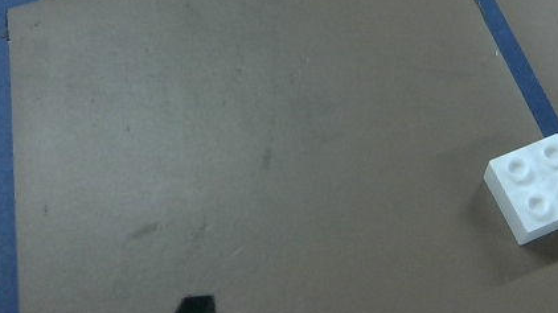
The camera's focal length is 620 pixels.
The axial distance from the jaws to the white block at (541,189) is 0.081 m.
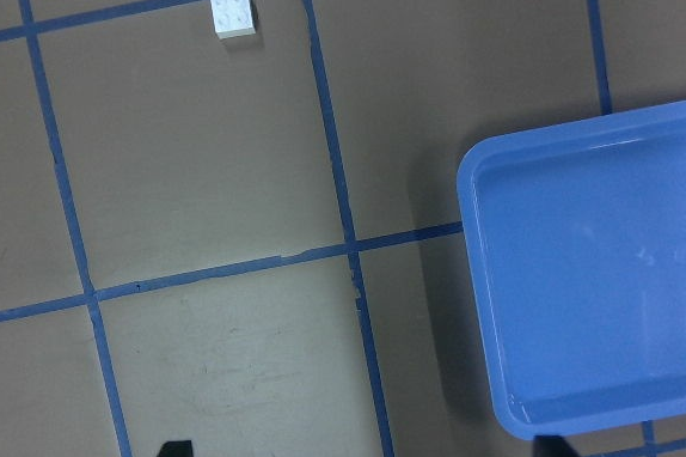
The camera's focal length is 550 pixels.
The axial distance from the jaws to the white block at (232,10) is 0.319 m.
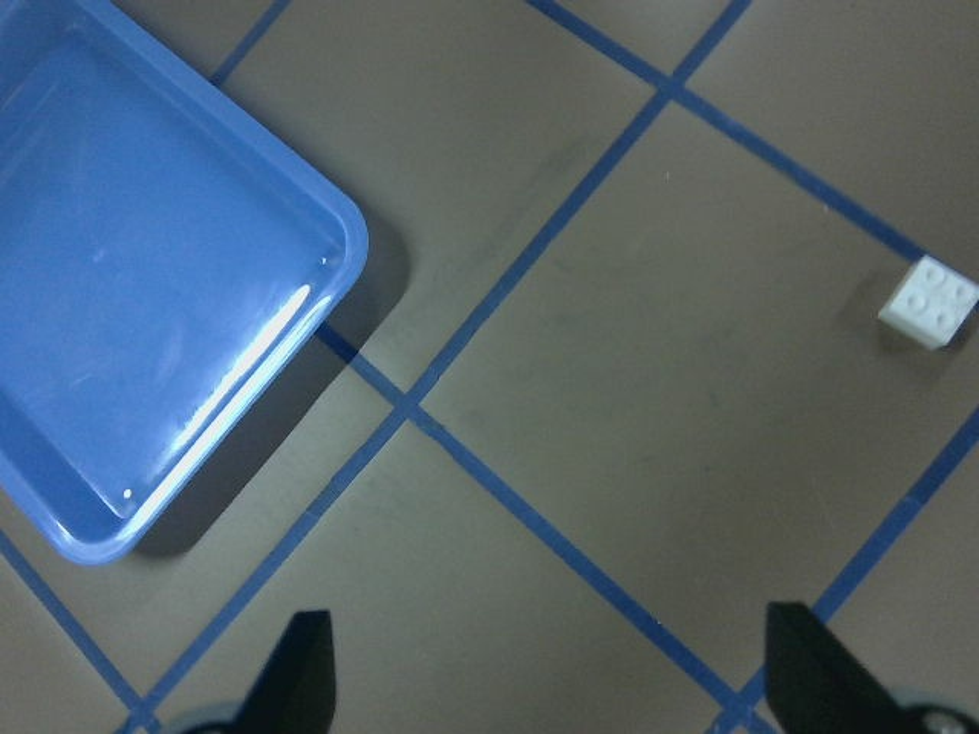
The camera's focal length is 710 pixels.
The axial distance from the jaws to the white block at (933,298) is 0.201 m.
